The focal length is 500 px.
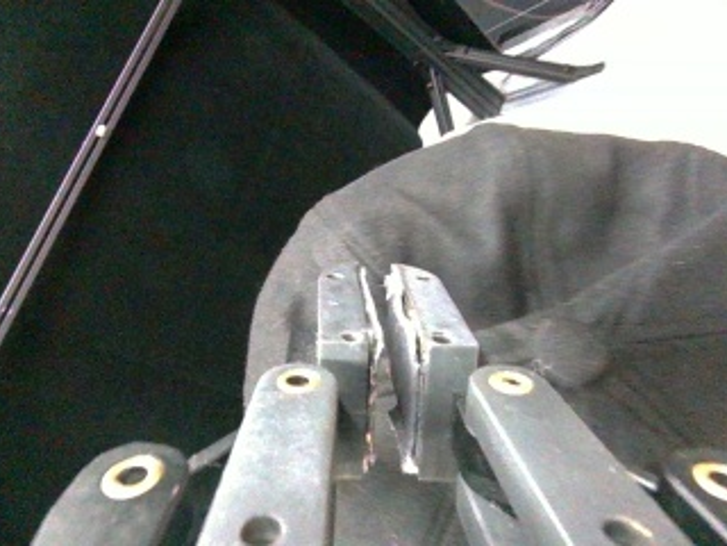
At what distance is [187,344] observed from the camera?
3.999 feet

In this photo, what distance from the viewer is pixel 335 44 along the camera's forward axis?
1.43 meters

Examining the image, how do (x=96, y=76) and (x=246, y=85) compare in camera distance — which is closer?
(x=96, y=76)

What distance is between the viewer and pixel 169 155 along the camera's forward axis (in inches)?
45.46

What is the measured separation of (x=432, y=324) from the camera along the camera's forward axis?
0.289 ft

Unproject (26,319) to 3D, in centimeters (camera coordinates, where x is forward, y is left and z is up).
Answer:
(100.1, 71.9, -9.9)

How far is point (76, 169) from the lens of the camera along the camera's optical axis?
1.02 metres

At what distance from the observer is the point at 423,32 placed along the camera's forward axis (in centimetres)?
145.2

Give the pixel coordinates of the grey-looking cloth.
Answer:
[587, 251]

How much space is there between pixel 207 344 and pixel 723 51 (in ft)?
4.46

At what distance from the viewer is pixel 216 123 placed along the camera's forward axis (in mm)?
1220

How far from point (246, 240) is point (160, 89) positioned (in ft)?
1.36

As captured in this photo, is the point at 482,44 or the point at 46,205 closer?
the point at 46,205

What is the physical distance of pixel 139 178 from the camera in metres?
1.12

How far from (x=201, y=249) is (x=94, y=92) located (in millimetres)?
422

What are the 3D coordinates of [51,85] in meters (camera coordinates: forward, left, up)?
(0.992, 0.658, 0.395)

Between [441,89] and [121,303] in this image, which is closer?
[121,303]

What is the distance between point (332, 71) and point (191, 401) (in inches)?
38.79
